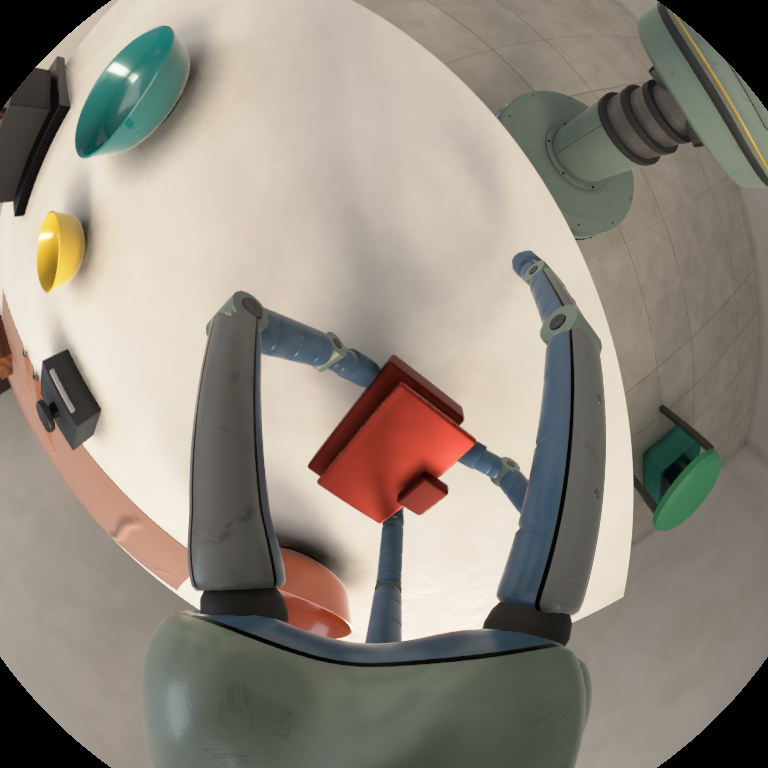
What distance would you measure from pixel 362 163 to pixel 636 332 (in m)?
1.26

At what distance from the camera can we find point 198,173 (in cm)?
14.3

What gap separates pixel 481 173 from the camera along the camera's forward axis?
13.8 cm

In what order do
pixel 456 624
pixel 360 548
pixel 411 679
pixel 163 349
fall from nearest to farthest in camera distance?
pixel 411 679, pixel 163 349, pixel 360 548, pixel 456 624

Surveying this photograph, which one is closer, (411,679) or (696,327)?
(411,679)

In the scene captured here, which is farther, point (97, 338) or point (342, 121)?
point (97, 338)

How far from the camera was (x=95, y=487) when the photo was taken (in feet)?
1.12

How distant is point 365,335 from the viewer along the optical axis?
7.39 inches

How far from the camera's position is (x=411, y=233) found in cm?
15.9

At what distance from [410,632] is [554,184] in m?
1.03

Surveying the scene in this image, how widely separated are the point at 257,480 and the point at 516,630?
48 millimetres

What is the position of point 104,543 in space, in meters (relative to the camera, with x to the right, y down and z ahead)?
(-2.215, 1.264, 1.194)

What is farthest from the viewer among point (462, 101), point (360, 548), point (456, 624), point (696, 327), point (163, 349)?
point (696, 327)

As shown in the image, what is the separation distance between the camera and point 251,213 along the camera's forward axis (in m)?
0.16

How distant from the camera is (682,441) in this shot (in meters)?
0.88

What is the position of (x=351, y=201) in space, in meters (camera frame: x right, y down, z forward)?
(-0.021, -0.115, 0.153)

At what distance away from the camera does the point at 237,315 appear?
64 mm

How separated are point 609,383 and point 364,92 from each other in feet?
0.94

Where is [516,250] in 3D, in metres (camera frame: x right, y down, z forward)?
(0.086, -0.087, 0.156)

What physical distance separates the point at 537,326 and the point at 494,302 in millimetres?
37

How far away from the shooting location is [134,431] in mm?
251

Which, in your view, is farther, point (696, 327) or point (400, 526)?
point (696, 327)

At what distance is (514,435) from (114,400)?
0.44 metres
